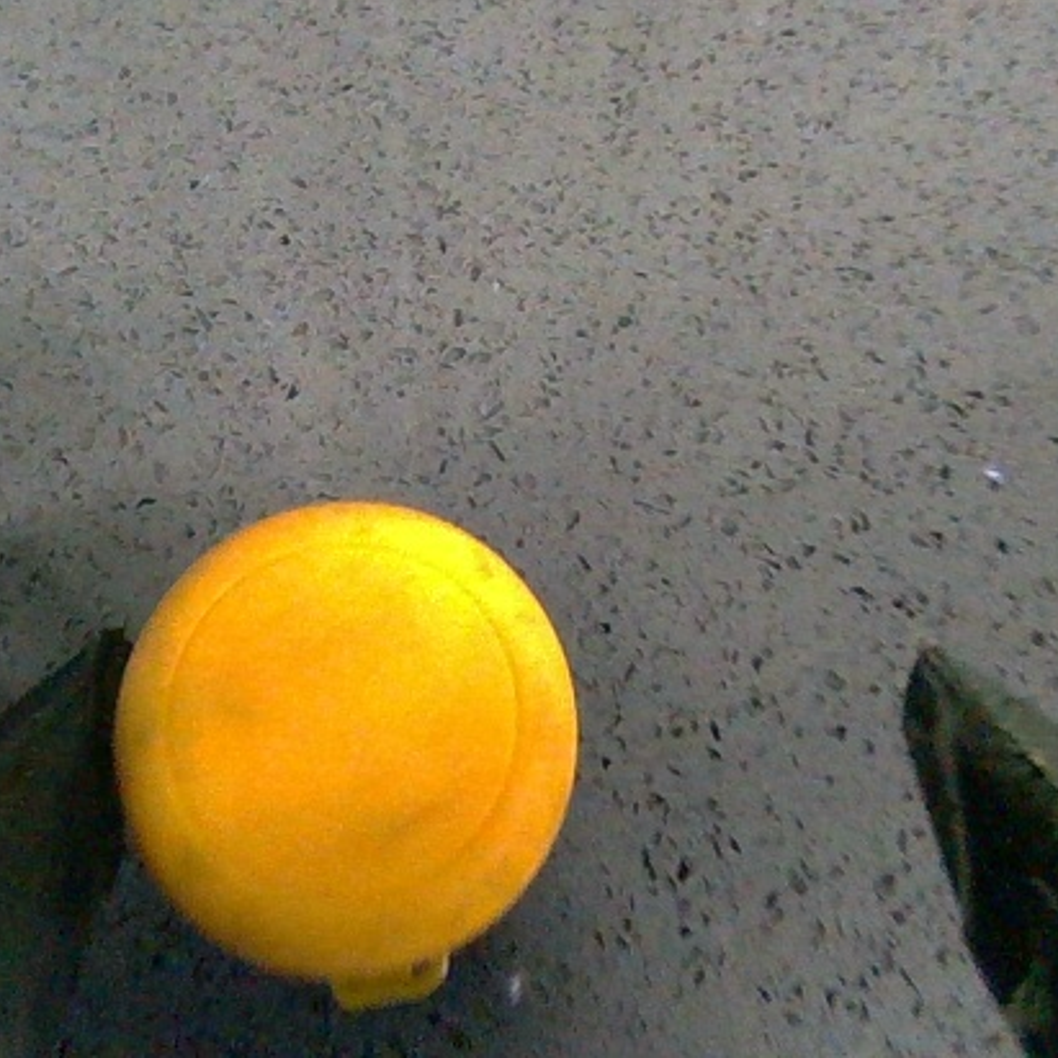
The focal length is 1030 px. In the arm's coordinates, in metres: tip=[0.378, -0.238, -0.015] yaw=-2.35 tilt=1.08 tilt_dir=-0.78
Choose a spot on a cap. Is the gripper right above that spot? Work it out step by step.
Cap: at (348, 734)
Going straight down, the gripper lands at: (511, 671)
Offset right in the image ≈ -0.016 m
Offset up in the image ≈ -0.011 m
Image right, in the arm's axes = (cos(yaw), sin(yaw)) = (cos(-2.35), sin(-2.35)) = (-0.703, -0.711)
Image up, in the arm's axes = (-sin(yaw), cos(yaw)) = (0.711, -0.703)
Move = offset right × image right + offset up × image up = -0.016 × (-0.703, -0.711) + (-0.011) × (0.711, -0.703) = (0.003, 0.019) m
Goal = tip + move = (0.378, -0.238) + (0.003, 0.019) = (0.381, -0.219) m
Length of the move = √(0.003² + 0.019²) = 0.019 m
Lined up (within 0.02 m)? 0.019 < 0.02, so yes
